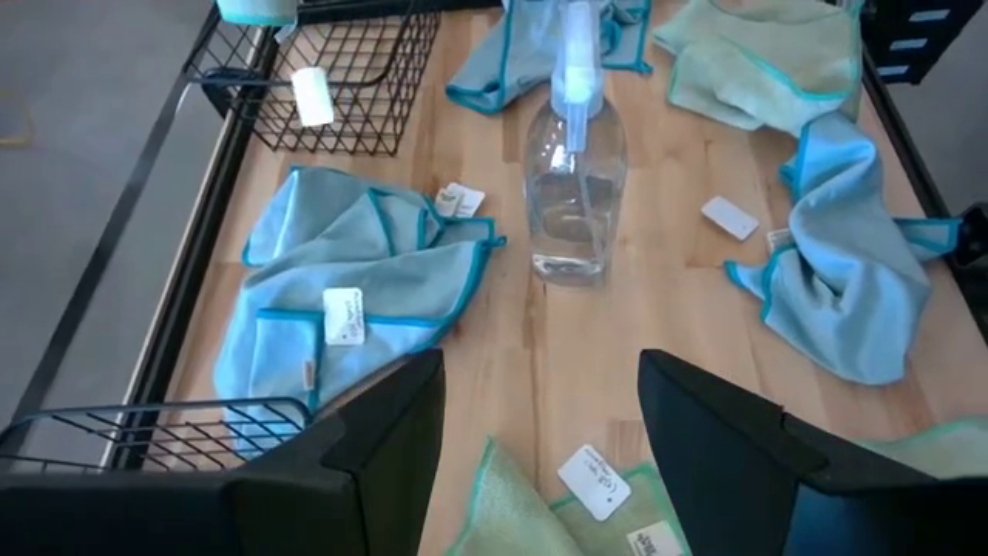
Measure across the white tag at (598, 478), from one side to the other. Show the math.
Physical size ≈ 3.5 cm
Edges: (578, 498), (610, 467)
Size in the image = √((610 − 578)² + (498 − 467)²) = 45 px
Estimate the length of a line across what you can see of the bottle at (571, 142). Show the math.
Physical size ≈ 6.7 cm
Edges: (527, 142), (624, 142)
Size in the image = 624 − 527 = 97 px
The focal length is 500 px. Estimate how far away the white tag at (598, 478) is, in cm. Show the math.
Distance from the camera = focal length × physical size ÷ size in the image = 500 × 3.5 ÷ 45 = 38.9 cm
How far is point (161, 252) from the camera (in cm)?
162.4
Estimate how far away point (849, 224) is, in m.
0.436
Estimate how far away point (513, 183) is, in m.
0.542
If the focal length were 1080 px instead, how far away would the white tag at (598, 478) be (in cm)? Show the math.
Distance from the camera = focal length × physical size ÷ size in the image = 1080 × 3.5 ÷ 45 = 84.0 cm
